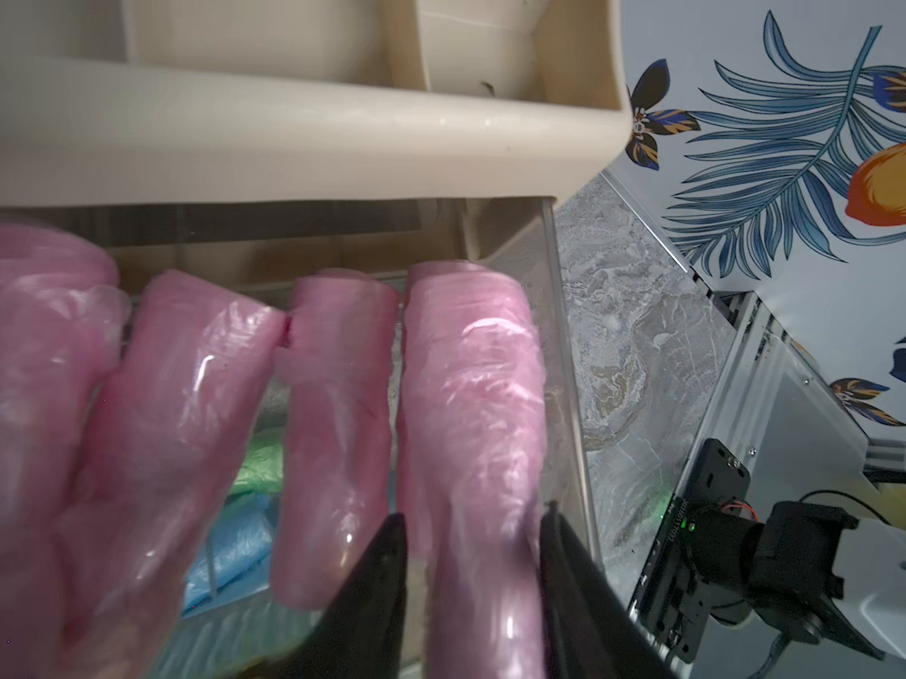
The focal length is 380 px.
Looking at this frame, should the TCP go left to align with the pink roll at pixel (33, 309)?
Yes.
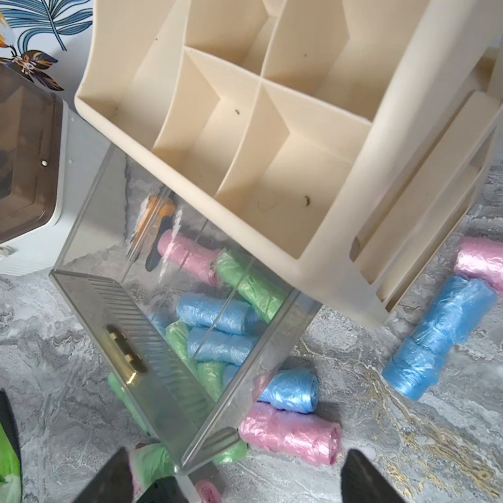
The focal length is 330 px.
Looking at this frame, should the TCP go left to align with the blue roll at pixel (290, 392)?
No.
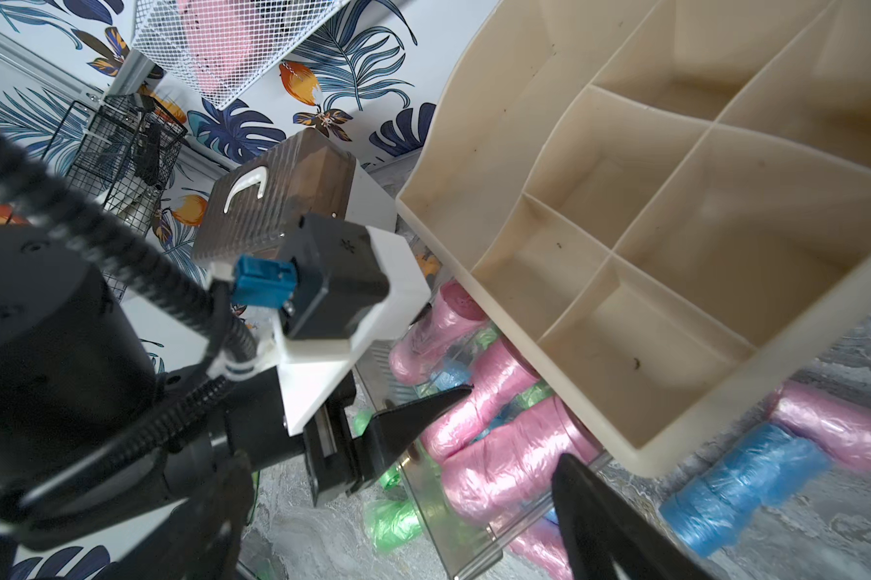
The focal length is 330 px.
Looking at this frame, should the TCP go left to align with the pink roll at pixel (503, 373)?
No.
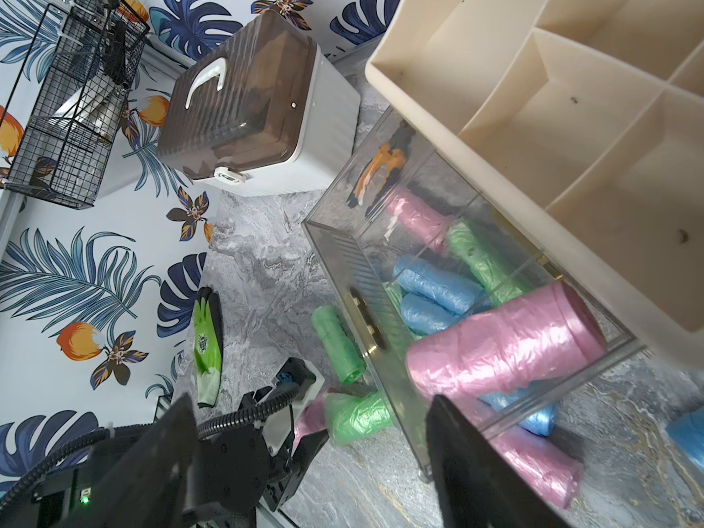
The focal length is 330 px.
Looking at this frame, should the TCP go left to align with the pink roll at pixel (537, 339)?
No.
